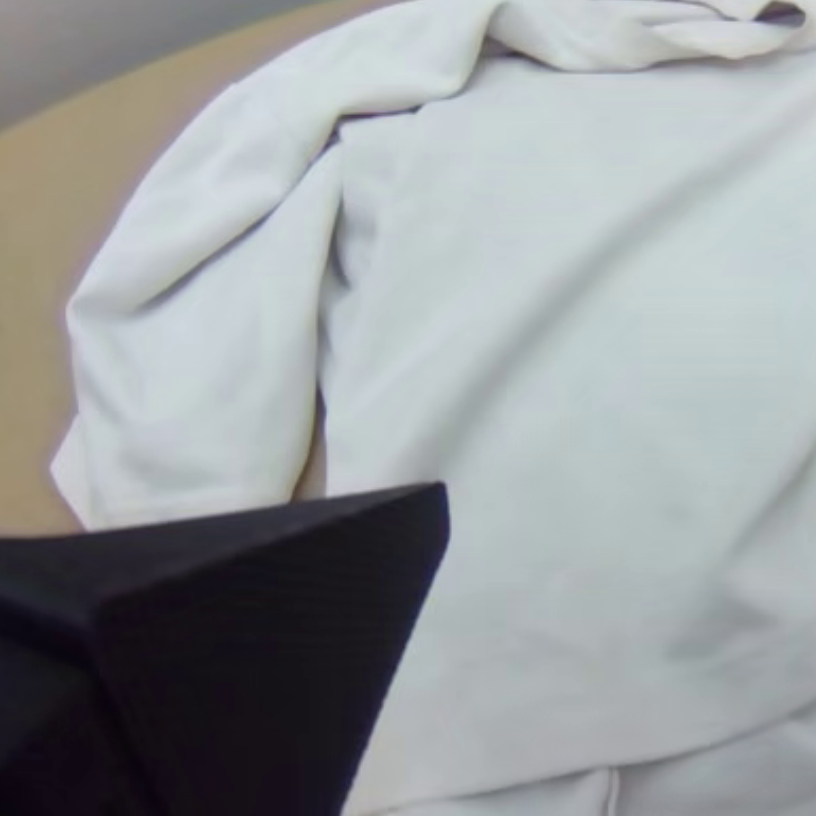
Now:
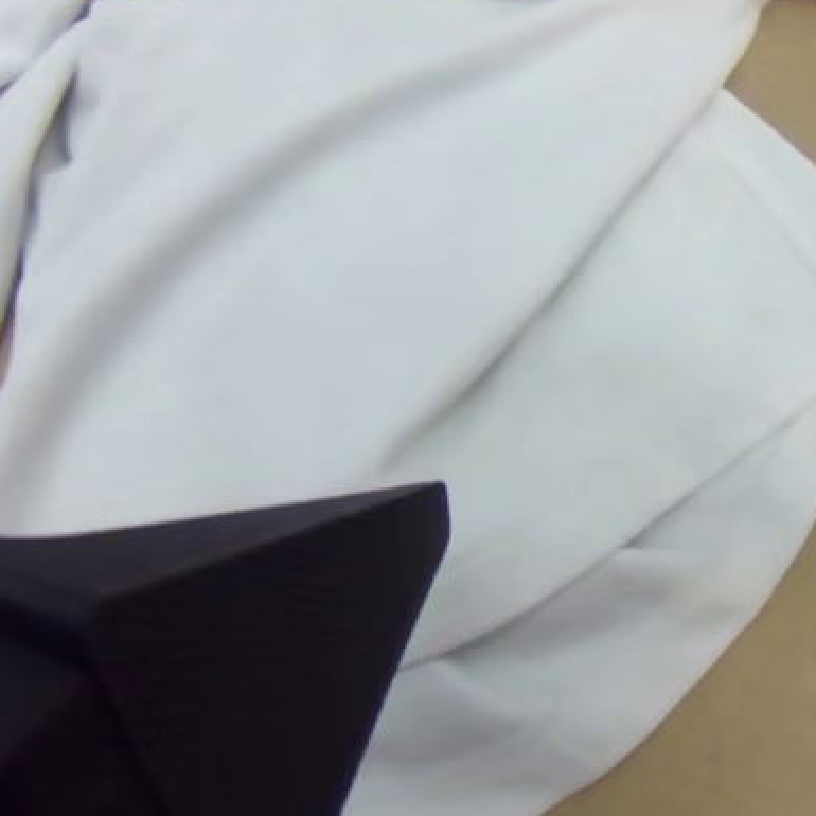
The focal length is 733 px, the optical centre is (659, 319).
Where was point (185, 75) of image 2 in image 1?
[459, 193]
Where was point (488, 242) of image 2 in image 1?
[787, 329]
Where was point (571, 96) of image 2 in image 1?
out of view
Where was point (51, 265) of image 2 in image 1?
[361, 393]
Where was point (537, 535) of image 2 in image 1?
out of view
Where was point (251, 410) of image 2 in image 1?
[589, 511]
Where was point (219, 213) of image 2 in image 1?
[527, 327]
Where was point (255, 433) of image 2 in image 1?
[596, 533]
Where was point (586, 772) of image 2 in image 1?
out of view
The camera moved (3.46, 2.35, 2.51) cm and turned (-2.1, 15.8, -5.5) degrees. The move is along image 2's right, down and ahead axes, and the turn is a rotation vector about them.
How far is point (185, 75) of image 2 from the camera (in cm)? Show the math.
Same point in image 1: (459, 193)
Lens distortion: too large to triangulate
Estimated depth ~ 23.9 cm
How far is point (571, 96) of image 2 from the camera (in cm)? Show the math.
Same point in image 1: out of view, so can't triangulate
Estimated depth ~ 32.7 cm
